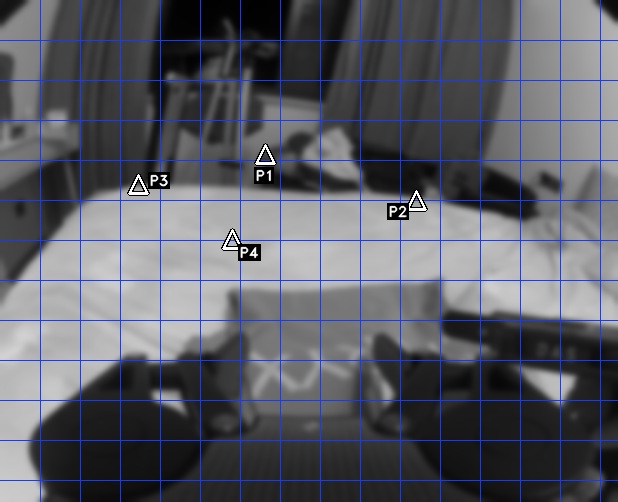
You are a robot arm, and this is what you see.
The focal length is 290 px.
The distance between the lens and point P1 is 1416 mm.
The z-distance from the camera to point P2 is 747 mm.
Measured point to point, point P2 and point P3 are 1584 mm apart.
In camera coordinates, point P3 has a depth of 1479 mm.
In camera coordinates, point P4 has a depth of 429 mm.
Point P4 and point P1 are 1135 mm apart.
